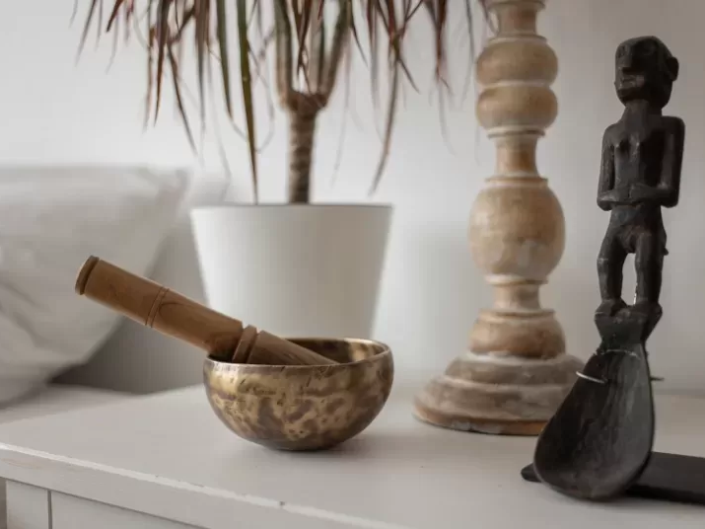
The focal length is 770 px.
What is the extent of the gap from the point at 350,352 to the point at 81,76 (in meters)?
0.87

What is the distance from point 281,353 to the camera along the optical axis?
56cm

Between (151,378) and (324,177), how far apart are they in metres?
0.44

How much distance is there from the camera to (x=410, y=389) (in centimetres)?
84

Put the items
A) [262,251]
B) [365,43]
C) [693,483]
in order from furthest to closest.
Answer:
[365,43] → [262,251] → [693,483]

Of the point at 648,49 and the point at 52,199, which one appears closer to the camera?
the point at 648,49

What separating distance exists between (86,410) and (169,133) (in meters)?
0.57

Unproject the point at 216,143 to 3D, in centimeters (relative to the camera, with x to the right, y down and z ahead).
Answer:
(-20, -18, 112)

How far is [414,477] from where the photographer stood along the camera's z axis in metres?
0.49

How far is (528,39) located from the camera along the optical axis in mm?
649

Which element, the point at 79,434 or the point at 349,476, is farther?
the point at 79,434

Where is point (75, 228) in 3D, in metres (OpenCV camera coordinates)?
(-0.35, -0.05, 0.98)

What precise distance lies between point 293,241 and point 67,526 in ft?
1.12

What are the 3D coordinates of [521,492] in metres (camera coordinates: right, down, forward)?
(0.10, 0.13, 0.45)

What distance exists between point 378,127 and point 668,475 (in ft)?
1.99

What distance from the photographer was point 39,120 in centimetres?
136

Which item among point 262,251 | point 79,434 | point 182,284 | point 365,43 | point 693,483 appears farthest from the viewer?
point 182,284

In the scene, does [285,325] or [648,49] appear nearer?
[648,49]

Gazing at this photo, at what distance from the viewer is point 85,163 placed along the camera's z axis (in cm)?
128

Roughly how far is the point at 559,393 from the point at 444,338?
1.07 ft

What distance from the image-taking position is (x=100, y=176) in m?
1.05

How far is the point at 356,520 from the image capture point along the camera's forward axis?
414 millimetres

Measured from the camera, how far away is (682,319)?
790 mm
